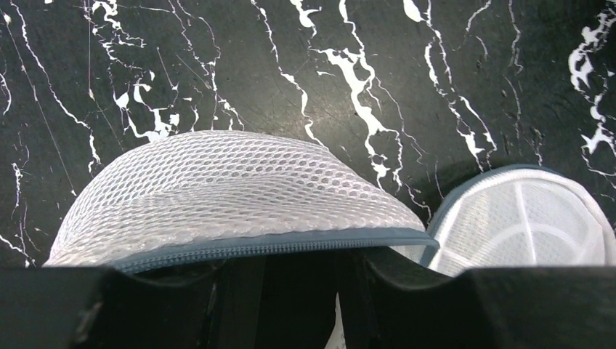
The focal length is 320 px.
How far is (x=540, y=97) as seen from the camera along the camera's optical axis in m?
0.211

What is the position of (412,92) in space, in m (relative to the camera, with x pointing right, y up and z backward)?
(0.072, 0.056, -0.205)

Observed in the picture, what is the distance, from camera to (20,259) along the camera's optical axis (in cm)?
19.6

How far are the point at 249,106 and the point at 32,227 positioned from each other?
15.7cm

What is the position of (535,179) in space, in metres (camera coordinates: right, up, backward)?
(0.149, -0.002, -0.199)

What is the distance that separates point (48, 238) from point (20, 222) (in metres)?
0.019

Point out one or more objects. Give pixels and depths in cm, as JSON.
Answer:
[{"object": "laundry bag", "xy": [240, 181], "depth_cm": 11.5}]

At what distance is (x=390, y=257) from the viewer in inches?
3.44

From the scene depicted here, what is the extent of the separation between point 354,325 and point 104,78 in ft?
0.663

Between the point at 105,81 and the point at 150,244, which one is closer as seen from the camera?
the point at 150,244

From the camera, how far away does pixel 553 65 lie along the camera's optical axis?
210mm

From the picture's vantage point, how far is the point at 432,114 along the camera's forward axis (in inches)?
8.14

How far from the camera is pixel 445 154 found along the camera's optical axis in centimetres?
20.9

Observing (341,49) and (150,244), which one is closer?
(150,244)

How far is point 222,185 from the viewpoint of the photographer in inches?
4.47

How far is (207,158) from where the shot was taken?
0.420ft

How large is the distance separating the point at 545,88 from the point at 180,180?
238 mm
